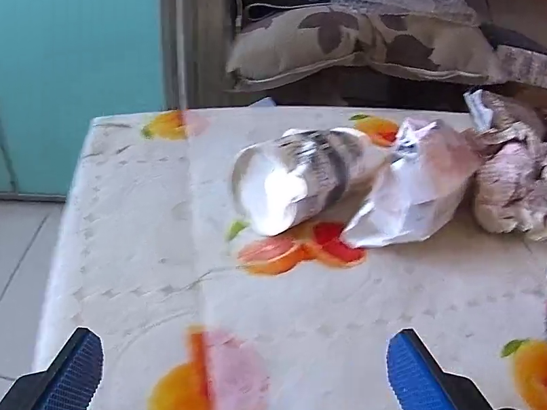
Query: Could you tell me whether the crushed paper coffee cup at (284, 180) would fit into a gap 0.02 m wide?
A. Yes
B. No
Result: B. No
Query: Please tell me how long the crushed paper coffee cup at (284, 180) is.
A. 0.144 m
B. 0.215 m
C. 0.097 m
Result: C. 0.097 m
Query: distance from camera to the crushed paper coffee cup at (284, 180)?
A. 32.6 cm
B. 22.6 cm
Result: B. 22.6 cm
